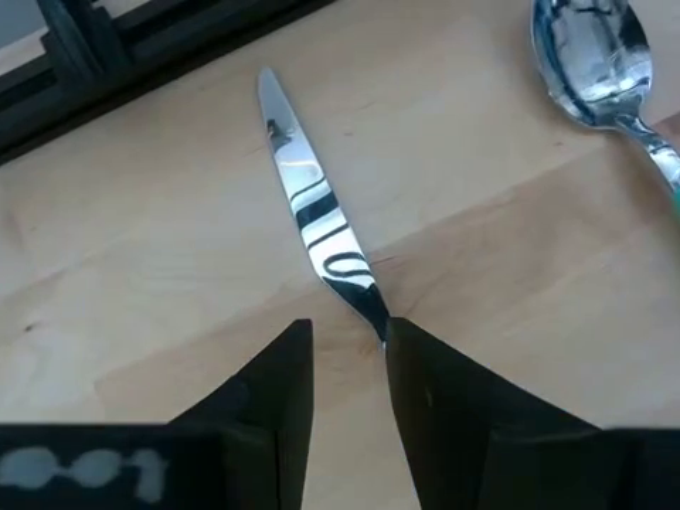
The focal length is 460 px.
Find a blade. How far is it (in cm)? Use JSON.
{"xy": [329, 240], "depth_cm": 16.9}
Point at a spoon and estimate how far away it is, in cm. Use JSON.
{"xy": [590, 43], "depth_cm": 15.1}
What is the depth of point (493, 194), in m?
0.17
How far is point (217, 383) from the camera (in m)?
0.17
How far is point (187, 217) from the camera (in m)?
0.18
